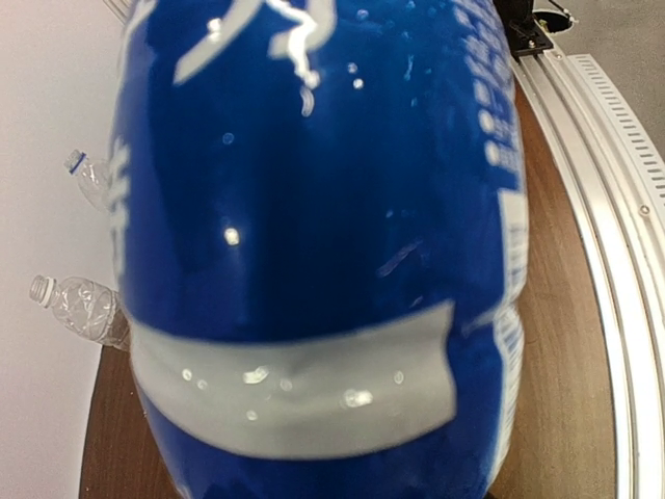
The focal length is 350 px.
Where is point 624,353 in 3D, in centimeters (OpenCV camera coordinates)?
(22.7, 7.5, 21.0)

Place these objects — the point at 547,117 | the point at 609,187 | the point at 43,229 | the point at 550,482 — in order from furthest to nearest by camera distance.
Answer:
the point at 43,229, the point at 547,117, the point at 609,187, the point at 550,482

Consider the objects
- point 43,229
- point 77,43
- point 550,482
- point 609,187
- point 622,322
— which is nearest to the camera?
point 550,482

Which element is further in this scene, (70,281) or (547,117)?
(547,117)

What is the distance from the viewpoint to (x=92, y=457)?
400 mm

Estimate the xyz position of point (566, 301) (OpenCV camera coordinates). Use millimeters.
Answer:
(191, 35, 253)

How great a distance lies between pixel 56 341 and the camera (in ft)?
1.469

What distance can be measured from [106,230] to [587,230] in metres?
0.748

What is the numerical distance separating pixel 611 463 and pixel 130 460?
1.781ft

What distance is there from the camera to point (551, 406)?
0.222 m

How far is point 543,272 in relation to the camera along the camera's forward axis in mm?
273

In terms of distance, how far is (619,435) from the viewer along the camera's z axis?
185 millimetres

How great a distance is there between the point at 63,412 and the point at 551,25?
104.3 cm

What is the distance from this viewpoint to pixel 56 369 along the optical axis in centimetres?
43.6

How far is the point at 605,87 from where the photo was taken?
1.059ft

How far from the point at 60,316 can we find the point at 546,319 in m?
0.459

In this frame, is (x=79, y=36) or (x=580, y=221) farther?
(x=79, y=36)

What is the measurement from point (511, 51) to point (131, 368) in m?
0.738

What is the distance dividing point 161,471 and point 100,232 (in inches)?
17.74

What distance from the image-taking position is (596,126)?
1.009 feet

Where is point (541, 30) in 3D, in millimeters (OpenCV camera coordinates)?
(318, -364, 410)

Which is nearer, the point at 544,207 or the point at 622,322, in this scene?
the point at 622,322

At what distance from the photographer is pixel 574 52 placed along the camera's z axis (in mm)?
370
